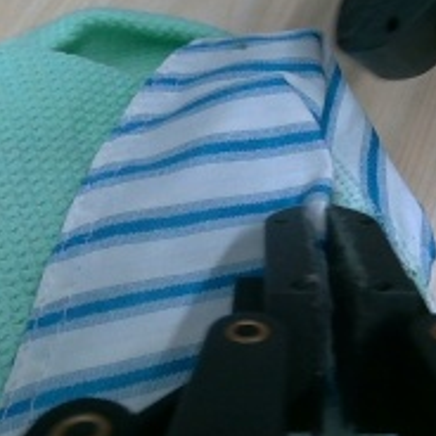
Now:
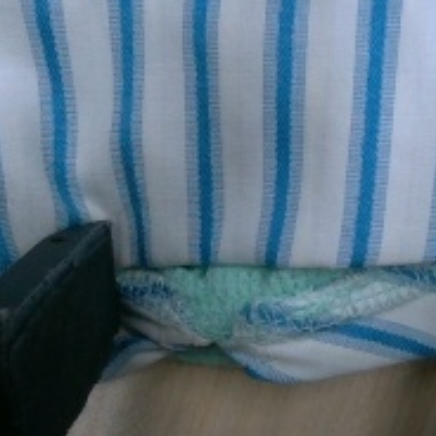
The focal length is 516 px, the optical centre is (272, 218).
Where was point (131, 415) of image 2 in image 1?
out of view
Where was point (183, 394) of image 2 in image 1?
out of view
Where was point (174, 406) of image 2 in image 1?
out of view
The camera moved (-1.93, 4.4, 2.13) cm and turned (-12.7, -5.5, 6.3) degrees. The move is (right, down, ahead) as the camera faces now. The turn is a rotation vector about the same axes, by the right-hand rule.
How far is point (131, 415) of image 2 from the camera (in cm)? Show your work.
In image 1: out of view, so can't triangulate
Depth ~ 10.3 cm
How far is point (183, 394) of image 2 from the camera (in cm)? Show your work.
In image 1: out of view, so can't triangulate
Depth ~ 10.3 cm
